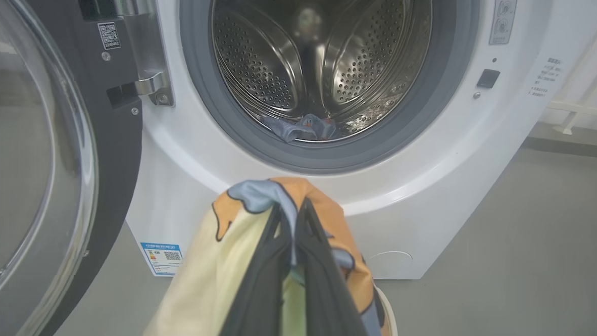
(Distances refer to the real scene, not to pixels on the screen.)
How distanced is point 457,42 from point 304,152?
0.728 feet

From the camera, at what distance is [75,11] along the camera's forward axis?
0.552ft

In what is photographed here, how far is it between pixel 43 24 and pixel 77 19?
0.078 ft

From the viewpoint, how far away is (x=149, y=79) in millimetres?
243

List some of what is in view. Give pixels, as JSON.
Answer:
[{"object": "cream-and-orange cloth", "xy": [330, 221]}, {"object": "door", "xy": [118, 150]}]

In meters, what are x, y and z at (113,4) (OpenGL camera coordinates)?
(-0.159, 0.140, -0.199)

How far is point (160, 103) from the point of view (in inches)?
10.99

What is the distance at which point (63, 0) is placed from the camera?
0.521 feet

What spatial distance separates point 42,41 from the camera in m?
0.16

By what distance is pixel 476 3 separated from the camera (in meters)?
0.23

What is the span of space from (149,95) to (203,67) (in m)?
0.07

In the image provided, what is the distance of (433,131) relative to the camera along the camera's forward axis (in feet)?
1.03

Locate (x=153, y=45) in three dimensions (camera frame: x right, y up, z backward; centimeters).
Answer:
(-14.8, 12.5, -24.4)

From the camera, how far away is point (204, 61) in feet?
0.85
